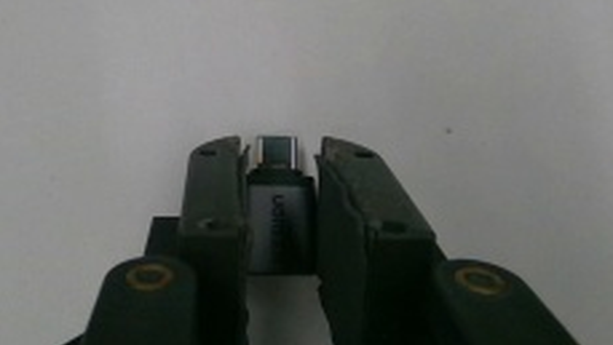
> what depth is pixel 370,33 at
In mm, please. Just the number.
127
> Can you tell if pixel 445,94 is closer to the camera than the small grey adapter at 277,204?
No
> Could you estimate how far pixel 584,215 is from the camera, in mm? Just the number.
123
> Find the distance between pixel 461,33 and the camera. In mm, please. Just the number.
129
